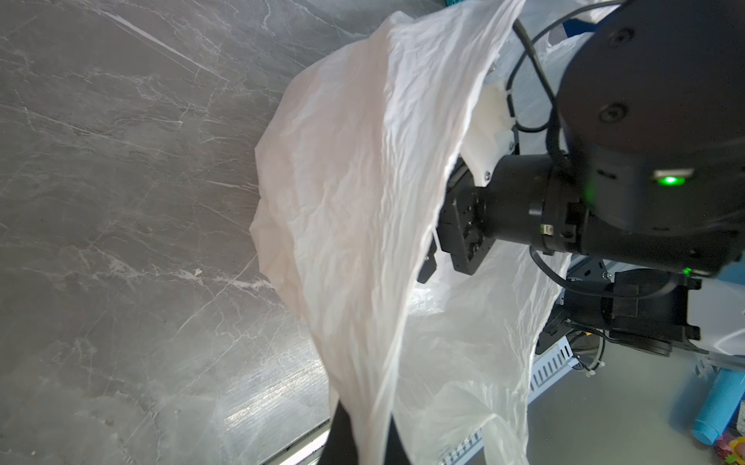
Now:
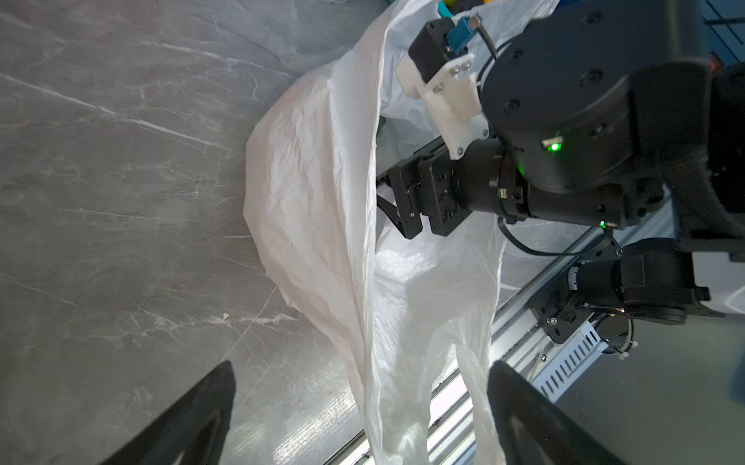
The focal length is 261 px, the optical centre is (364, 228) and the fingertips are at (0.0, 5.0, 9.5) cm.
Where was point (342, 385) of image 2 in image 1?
[320, 367]
